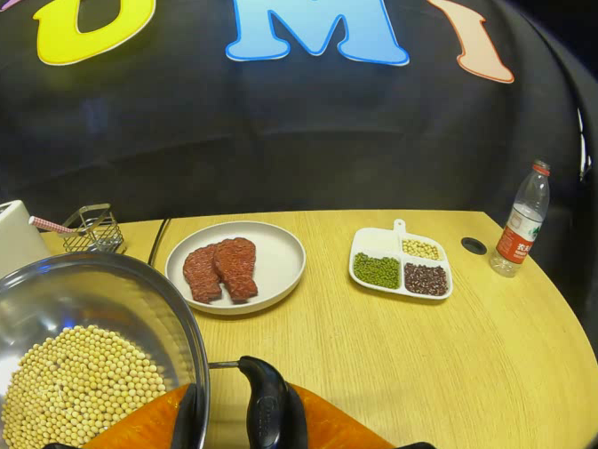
- depth of the spot at x=178, y=403: 9.4 centimeters.
- the spot at x=241, y=273 distance to camera: 39.6 centimeters.
- distance from the spot at x=241, y=273 to the spot at x=74, y=121: 53.4 centimeters.
- proximity winner the spot at x=395, y=353 vs the spot at x=74, y=121: The spot at x=395, y=353.
